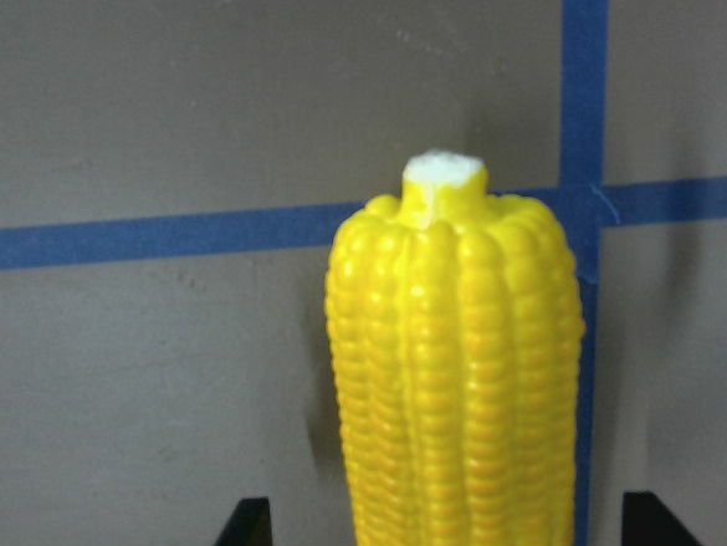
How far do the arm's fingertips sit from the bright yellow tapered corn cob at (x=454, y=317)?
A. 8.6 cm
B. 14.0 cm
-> A
